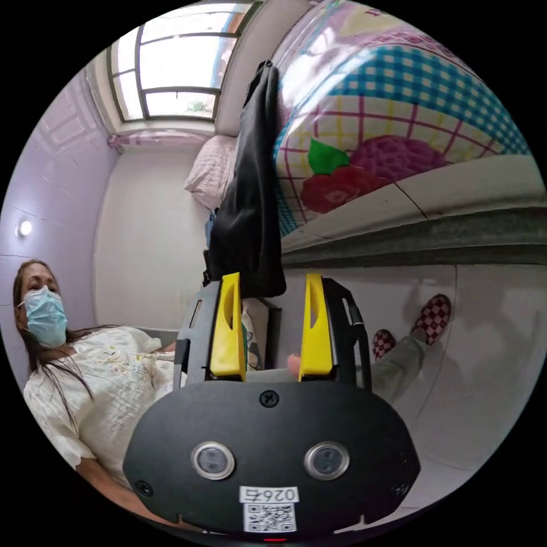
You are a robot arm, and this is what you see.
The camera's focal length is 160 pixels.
Query: Estimate the camera's range to point [229, 141].
Result: around 5.8 feet
Query: So how far is point [229, 141] from point [228, 138]?
Result: around 0.2 feet
Query: Say how far point [158, 234] is from point [200, 248].
Result: around 2.2 feet
Query: camera to point [195, 280] distance pls
Result: around 7.3 feet
Query: How far is it from point [150, 224] over to point [195, 280]?
Result: around 3.6 feet
